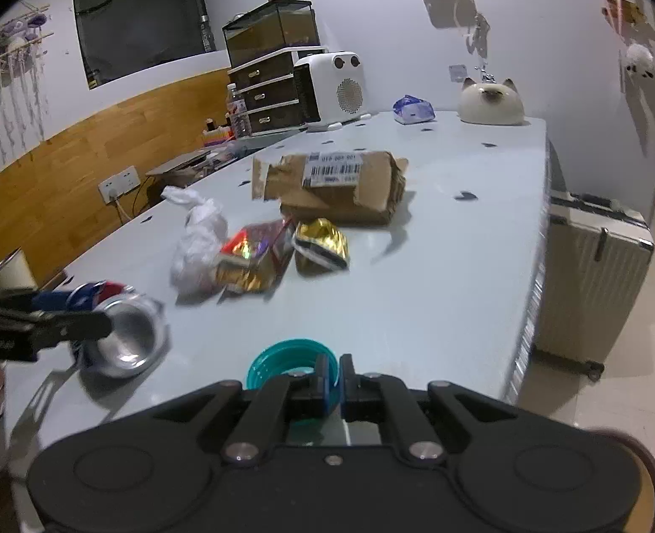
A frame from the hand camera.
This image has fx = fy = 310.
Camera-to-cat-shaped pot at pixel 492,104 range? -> Estimated at 23.3 inches.
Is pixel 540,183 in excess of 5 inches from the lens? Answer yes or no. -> Yes
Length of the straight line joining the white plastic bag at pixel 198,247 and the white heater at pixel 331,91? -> approx 28.4 inches
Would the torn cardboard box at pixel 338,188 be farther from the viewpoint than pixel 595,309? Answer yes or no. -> No
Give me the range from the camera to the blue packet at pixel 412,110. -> That's 27.9 inches.
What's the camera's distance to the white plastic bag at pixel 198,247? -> Depth: 10.4 inches.
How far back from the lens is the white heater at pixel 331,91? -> Its depth is about 31.1 inches.
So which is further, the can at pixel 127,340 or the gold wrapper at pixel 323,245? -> The farther one is the gold wrapper.
